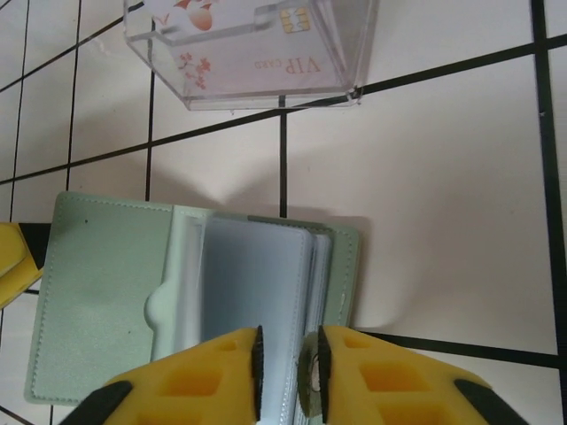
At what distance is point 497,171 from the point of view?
0.12 metres

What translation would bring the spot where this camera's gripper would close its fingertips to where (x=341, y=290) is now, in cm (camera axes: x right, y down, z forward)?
(2.2, -0.4, 4.8)

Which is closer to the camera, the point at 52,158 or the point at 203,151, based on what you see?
the point at 203,151

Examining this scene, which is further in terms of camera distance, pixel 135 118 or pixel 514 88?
pixel 135 118

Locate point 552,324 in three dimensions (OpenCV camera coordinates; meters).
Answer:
(0.082, 0.033, 0.106)

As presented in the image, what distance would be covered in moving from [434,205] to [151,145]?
17.1 cm

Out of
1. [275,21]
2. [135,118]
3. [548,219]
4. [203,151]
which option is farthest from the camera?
[135,118]

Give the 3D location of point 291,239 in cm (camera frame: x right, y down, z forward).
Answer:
(0.3, 1.0, 14.8)

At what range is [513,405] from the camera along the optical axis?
0.11 metres

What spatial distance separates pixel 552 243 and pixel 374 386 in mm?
80

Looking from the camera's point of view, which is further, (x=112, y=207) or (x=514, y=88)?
(x=112, y=207)

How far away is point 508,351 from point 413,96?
9.6cm

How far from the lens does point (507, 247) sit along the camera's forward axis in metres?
0.11

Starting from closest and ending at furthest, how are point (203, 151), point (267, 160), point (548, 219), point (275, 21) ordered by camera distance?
point (548, 219)
point (275, 21)
point (267, 160)
point (203, 151)

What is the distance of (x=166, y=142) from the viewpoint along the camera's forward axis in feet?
0.69

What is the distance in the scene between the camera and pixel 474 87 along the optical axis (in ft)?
0.41

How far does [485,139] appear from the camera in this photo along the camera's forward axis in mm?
120

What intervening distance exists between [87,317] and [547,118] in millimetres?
211

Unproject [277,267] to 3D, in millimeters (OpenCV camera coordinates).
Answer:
(-2, 22, 150)

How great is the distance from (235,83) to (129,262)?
104 millimetres

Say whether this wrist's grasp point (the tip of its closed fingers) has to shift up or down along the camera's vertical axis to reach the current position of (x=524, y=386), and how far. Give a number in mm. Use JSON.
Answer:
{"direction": "down", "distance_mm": 19}

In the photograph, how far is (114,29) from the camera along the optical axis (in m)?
0.26

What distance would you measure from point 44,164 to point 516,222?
13.28 inches

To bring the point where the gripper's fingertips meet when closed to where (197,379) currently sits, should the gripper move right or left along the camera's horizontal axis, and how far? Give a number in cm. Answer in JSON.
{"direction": "left", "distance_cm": 2.0}

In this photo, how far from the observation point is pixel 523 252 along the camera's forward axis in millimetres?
111

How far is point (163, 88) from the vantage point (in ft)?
0.71

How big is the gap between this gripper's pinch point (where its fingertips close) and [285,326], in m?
0.05
